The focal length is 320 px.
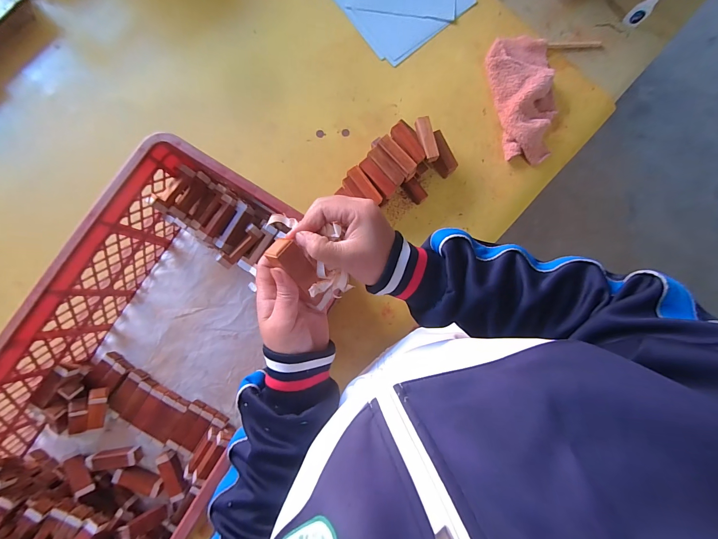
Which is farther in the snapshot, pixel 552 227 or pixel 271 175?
pixel 552 227

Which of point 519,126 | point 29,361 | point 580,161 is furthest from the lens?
point 580,161

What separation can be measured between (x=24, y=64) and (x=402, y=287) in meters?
0.844

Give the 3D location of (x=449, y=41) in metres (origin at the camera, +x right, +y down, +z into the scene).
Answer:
(0.185, -0.467, 0.648)

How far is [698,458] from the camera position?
0.138m

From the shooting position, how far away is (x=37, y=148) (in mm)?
585

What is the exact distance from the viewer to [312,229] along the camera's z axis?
278 mm

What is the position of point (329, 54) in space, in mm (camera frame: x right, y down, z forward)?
(-60, -430, 633)

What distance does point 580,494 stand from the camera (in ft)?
0.495

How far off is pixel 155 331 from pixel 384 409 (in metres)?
0.486

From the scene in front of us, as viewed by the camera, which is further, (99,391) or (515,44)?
(515,44)

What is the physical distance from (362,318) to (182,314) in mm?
321

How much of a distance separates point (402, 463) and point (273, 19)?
2.572ft

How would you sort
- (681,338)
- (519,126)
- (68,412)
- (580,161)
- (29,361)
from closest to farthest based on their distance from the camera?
(681,338)
(29,361)
(68,412)
(519,126)
(580,161)

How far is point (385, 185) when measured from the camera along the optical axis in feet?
1.803

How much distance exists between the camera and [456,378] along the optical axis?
23.2 cm

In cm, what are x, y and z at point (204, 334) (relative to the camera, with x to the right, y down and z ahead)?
(-27.4, 11.5, 55.9)

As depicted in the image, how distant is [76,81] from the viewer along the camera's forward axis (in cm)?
61.2

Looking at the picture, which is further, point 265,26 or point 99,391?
point 265,26

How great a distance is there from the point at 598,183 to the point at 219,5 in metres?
1.522

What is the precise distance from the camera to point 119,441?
0.550 m

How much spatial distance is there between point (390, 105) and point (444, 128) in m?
0.117

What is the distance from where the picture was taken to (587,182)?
1383mm
